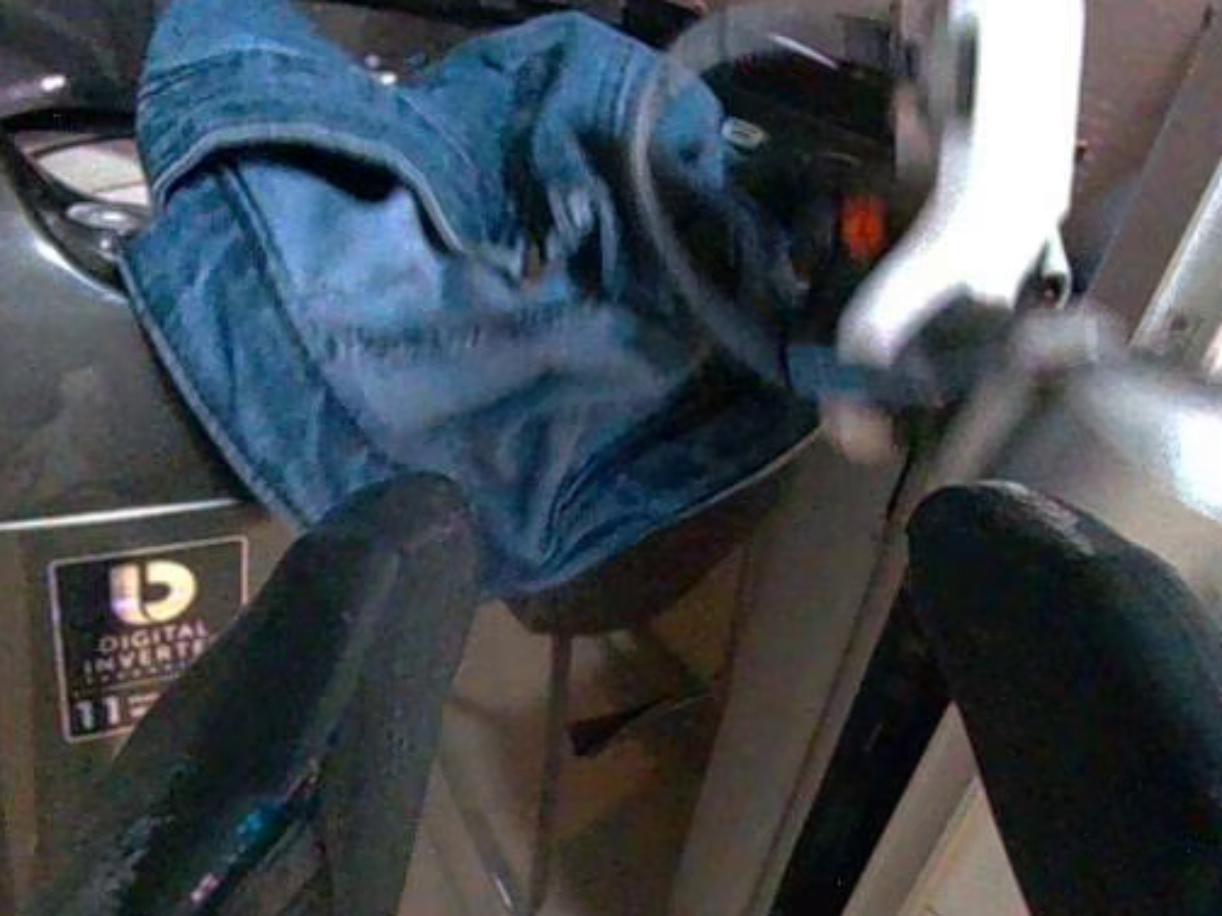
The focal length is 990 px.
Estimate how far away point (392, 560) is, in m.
0.077
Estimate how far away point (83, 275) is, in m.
0.228
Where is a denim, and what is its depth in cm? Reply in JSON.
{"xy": [482, 285], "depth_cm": 26.5}
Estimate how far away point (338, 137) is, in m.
0.249
